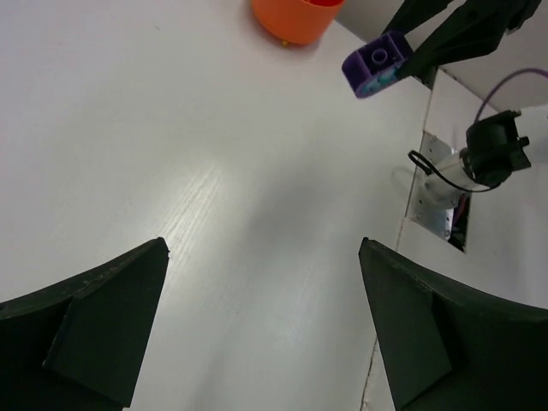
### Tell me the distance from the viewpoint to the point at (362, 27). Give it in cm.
72.9 centimeters

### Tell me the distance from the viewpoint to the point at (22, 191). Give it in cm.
35.4 centimeters

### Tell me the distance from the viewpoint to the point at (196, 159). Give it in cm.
44.5 centimeters

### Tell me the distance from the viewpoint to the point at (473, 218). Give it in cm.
60.9 centimeters

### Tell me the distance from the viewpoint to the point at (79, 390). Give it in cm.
8.4 centimeters

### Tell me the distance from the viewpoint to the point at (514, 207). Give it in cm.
66.7 centimeters

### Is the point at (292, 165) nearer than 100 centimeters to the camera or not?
Yep

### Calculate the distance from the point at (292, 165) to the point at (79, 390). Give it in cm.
43.6 centimeters

